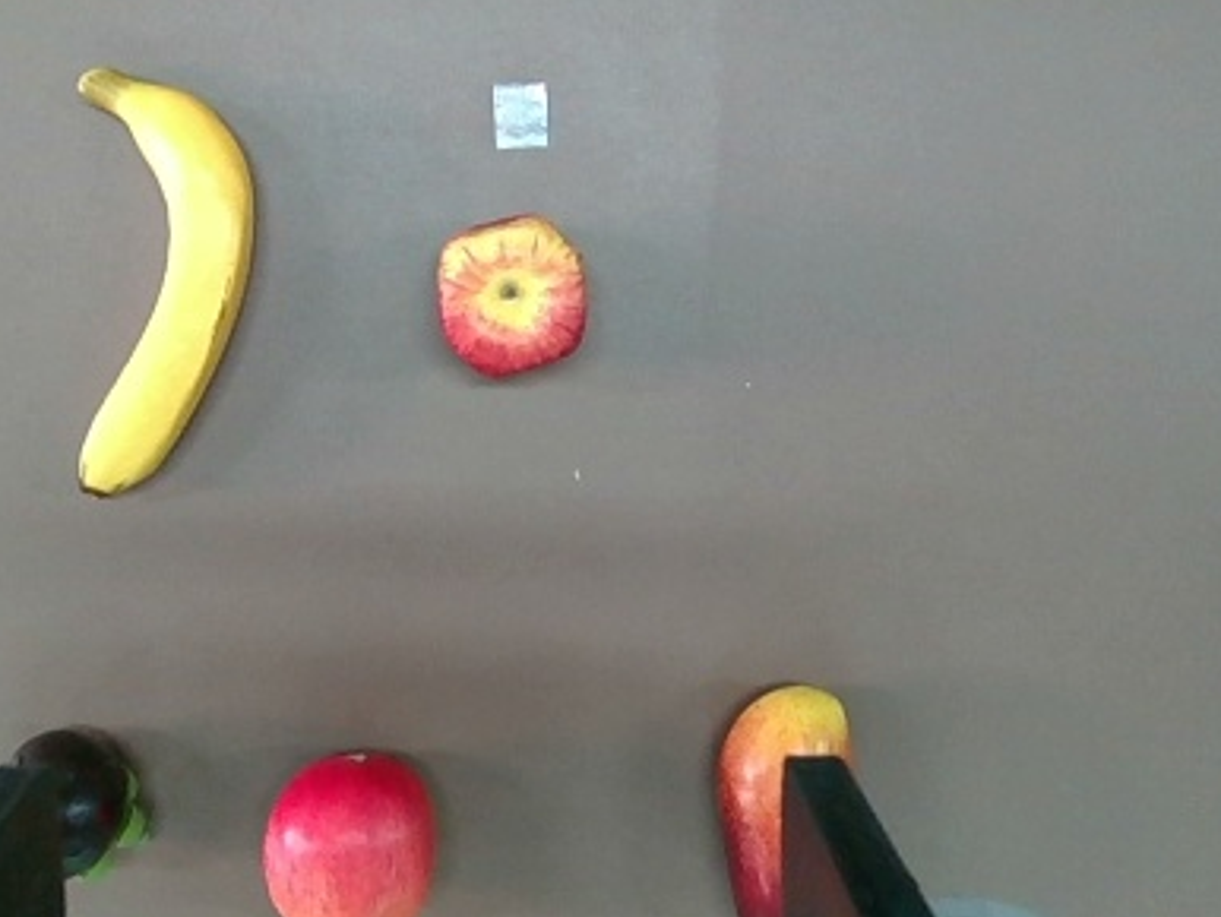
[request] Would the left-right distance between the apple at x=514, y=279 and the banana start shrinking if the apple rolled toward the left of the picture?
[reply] Yes
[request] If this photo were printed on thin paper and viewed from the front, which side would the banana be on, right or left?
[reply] Left
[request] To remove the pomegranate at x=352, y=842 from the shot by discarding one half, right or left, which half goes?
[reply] Left
